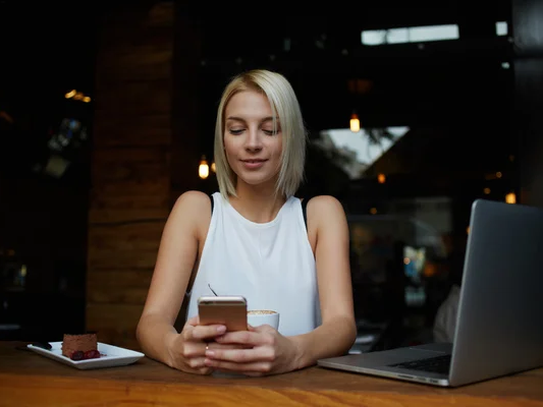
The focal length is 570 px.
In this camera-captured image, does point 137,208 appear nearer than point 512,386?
No

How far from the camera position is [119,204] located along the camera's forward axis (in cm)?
415

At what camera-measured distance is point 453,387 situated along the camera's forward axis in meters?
0.96

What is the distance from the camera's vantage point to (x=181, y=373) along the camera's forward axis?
115 centimetres

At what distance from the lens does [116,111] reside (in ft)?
14.0

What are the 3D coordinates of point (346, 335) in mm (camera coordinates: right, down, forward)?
(193, 338, 1448)

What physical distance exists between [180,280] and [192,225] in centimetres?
18

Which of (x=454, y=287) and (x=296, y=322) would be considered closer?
(x=296, y=322)

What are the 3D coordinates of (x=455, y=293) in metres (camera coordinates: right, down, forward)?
(1.32, 0.65, 4.04)

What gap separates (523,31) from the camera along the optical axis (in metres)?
4.15

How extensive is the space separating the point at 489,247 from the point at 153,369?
721 mm

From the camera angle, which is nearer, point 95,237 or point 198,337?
point 198,337

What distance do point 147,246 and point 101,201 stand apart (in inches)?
19.6

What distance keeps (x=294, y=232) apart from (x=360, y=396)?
34.5 inches

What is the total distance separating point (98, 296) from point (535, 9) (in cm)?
380

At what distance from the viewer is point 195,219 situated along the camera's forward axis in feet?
5.73

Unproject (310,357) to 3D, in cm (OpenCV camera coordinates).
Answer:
(8, 34, 124)

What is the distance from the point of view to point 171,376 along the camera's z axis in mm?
1106

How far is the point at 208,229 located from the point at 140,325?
0.39 metres

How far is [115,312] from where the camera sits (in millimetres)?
4084

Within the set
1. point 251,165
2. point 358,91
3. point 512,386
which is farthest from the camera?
point 358,91

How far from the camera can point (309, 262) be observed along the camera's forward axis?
1766 millimetres

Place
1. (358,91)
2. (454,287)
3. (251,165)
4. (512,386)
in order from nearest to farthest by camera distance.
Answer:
(512,386) < (251,165) < (454,287) < (358,91)
